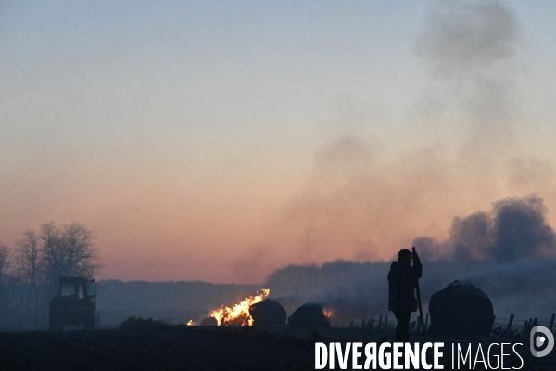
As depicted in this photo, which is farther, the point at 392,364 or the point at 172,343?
the point at 172,343

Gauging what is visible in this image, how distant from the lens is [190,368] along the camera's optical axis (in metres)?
14.4

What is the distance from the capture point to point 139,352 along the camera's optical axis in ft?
58.7

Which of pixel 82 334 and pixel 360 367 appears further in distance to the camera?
pixel 82 334

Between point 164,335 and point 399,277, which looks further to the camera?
point 164,335

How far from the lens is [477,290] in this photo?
140 ft

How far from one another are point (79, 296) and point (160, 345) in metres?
25.7

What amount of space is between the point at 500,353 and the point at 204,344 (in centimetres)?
855

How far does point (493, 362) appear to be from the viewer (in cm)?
1678

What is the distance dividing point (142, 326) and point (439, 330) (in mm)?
17461

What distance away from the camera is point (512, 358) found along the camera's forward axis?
60.6 ft

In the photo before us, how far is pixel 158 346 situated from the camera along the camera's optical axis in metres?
20.2

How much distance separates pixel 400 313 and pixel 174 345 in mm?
7310

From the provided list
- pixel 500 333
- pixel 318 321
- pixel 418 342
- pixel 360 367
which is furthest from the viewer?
pixel 318 321

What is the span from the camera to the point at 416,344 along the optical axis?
72.6ft

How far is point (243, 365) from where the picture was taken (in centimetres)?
1505

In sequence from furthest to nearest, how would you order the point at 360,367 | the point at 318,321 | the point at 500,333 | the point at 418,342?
the point at 318,321
the point at 500,333
the point at 418,342
the point at 360,367

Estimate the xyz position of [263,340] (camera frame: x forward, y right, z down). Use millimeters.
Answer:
(22828, -464, 5015)

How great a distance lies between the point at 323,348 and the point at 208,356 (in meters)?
3.71

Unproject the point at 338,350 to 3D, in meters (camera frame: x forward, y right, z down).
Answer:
(19.16, 1.65, 4.46)

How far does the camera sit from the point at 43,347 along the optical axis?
19.8m

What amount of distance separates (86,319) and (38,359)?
95.5 feet

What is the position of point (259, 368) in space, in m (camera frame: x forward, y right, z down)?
(14.57, -0.39, 3.77)
